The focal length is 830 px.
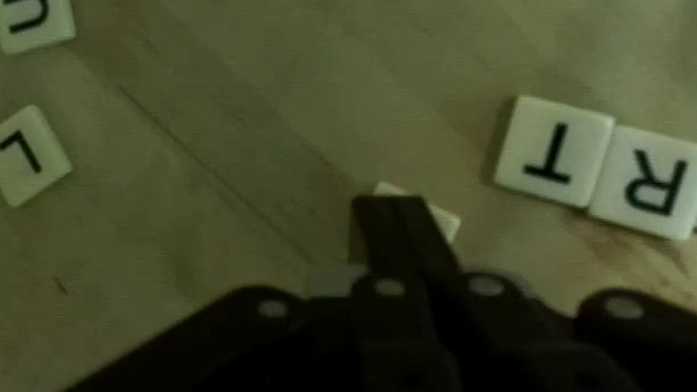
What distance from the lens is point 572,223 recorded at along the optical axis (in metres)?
0.18

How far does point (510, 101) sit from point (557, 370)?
8.3 cm

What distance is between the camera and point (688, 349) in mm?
118

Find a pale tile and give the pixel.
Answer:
(446, 223)

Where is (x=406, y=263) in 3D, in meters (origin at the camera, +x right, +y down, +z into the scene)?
(0.009, 0.011, 0.141)

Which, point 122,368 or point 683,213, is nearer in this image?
point 122,368

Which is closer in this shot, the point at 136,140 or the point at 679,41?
the point at 679,41

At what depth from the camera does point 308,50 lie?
182mm

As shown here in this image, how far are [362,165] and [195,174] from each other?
0.04 meters

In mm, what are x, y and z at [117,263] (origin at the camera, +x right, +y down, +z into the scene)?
(-55, 16, 195)

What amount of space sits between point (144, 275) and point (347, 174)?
0.06 meters

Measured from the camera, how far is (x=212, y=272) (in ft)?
0.63

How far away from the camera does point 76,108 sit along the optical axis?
192 millimetres

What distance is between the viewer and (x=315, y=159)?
7.26 inches

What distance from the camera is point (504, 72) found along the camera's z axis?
0.18 m

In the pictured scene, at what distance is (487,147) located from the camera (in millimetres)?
178

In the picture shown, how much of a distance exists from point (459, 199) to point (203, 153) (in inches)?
2.26

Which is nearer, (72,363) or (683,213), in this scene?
(683,213)
